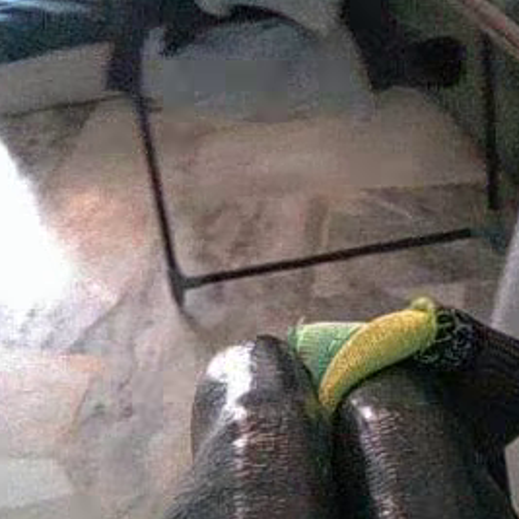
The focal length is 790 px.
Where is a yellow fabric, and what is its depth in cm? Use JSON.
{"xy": [393, 339], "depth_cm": 8.4}
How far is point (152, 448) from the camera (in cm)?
107.0
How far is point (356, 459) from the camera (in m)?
0.07
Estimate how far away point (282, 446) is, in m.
0.07
